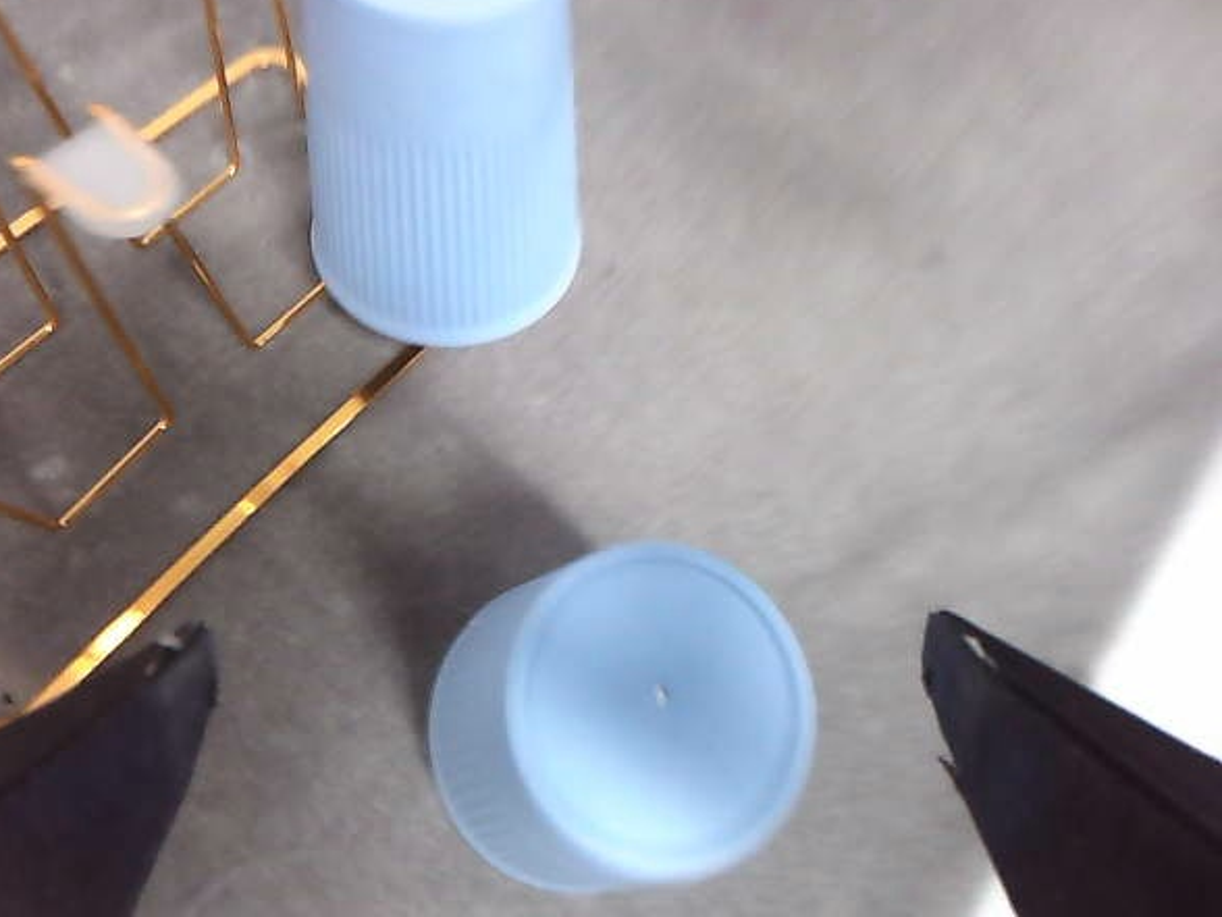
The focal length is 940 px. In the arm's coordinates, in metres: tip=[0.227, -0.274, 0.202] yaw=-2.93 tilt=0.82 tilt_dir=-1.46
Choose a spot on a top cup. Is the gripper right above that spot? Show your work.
Top cup: pixel (435, 17)
Spot straight below the gripper: (551, 706)
Offset right in the image ~ -0.027 m
Offset up in the image ~ 0.139 m
Image right, in the arm's axes = (cos(yaw), sin(yaw)) = (cos(-2.93), sin(-2.93)) = (-0.978, -0.210)
Image up, in the arm's axes = (-sin(yaw), cos(yaw)) = (0.210, -0.978)
Move = offset right * image right + offset up * image up = -0.027 * (-0.978, -0.210) + 0.139 * (0.210, -0.978) = (0.056, -0.130) m
New position = tip + move = (0.227, -0.274) + (0.056, -0.130) = (0.283, -0.404) m
Distance to move = sqrt(0.056**2 + (-0.130)**2) = 0.142 m
Lined up (within 0.02 m)? 0.142 >= 0.02, so no
